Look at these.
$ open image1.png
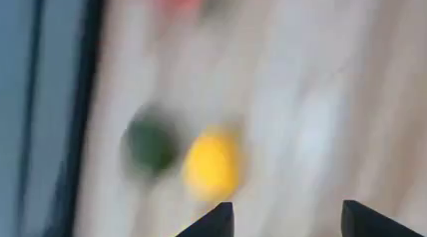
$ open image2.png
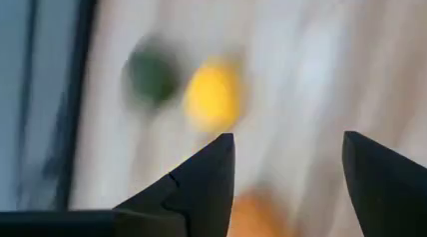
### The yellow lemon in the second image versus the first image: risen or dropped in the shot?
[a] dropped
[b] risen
b

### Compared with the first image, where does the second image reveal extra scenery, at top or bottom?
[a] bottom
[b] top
a

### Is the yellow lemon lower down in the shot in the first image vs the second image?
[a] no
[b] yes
b

